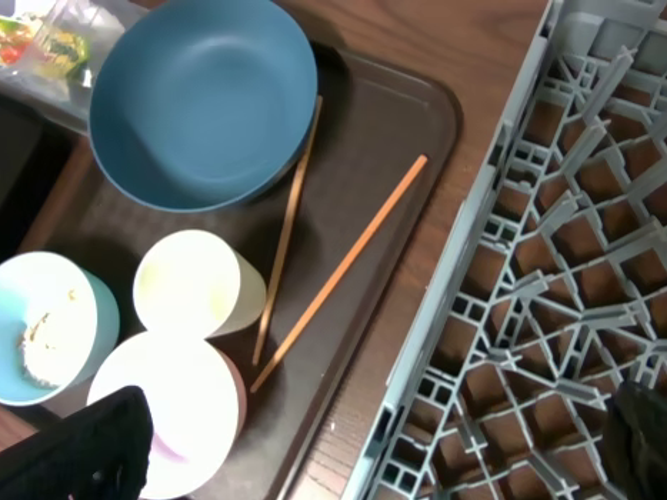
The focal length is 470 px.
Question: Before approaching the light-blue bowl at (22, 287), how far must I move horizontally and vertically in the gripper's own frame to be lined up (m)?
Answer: left by 0.301 meters, then down by 0.118 meters

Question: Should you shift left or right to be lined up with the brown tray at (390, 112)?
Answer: right

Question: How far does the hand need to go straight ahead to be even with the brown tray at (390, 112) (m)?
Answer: 0.356 meters

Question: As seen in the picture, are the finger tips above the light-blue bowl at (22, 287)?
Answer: no

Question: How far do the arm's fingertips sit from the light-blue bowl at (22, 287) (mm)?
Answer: 423 millimeters

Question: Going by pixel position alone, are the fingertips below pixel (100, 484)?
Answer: no

